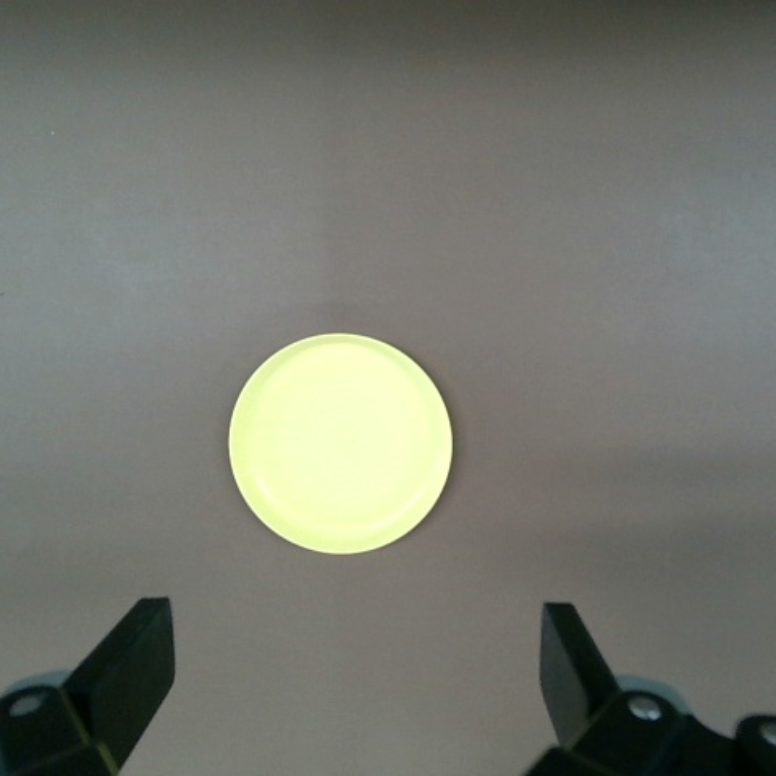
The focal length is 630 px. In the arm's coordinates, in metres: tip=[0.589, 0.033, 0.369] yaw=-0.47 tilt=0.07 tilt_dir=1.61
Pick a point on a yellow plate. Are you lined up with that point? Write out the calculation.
Yellow plate: at (338, 429)
Going straight down, the gripper lands at: (402, 436)
Error right in the picture ≈ -0.055 m
Error up in the picture ≈ 0.006 m
Picture right, in the arm's axes = (cos(yaw), sin(yaw)) = (cos(-0.47), sin(-0.47)) = (0.892, -0.453)
Picture up, in the arm's axes = (-sin(yaw), cos(yaw)) = (0.453, 0.892)
Move = error right × picture right + error up × picture up = -0.055 × (0.892, -0.453) + 0.006 × (0.453, 0.892) = (-0.046, 0.030) m
Target = tip + move = (0.589, 0.033) + (-0.046, 0.030) = (0.543, 0.063) m
Distance to move = √((-0.046)² + 0.030²) = 0.055 m
Lined up (within 0.02 m)? 0.055 ≥ 0.02, so no
